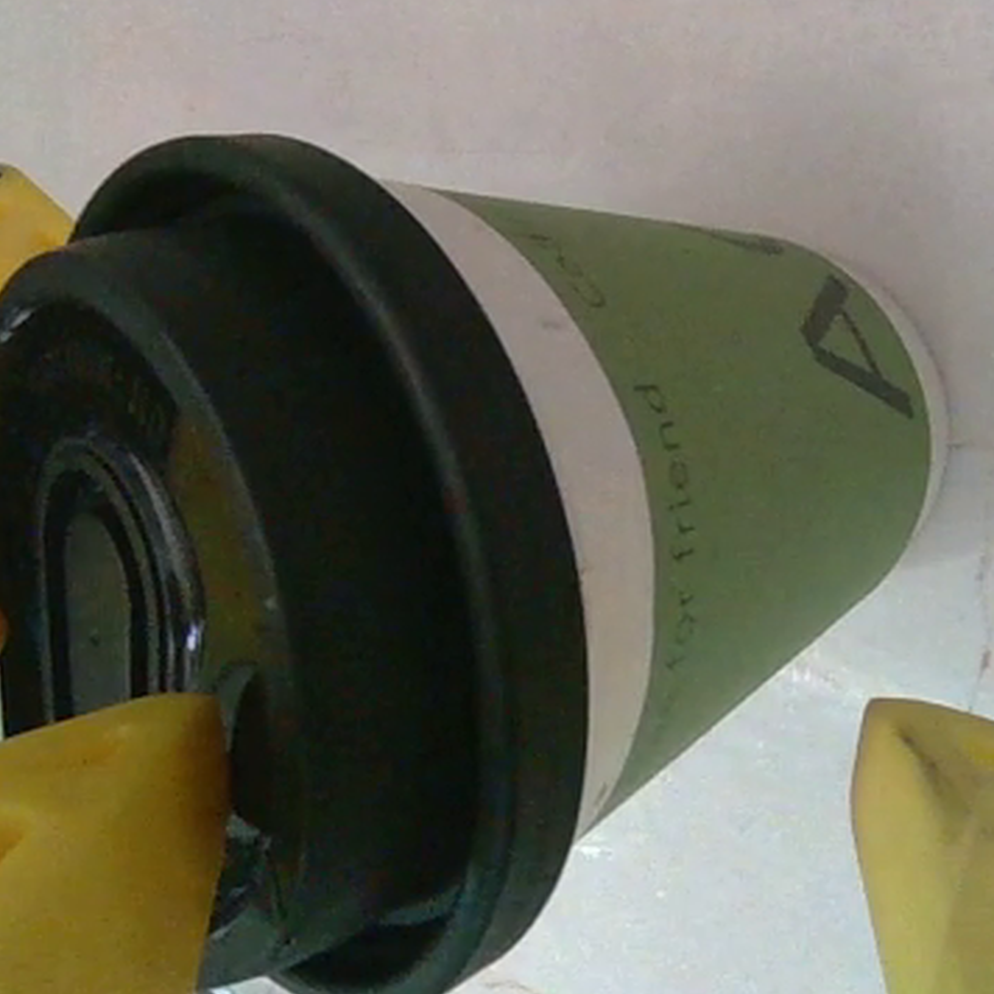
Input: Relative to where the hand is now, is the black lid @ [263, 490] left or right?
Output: Looks like left.
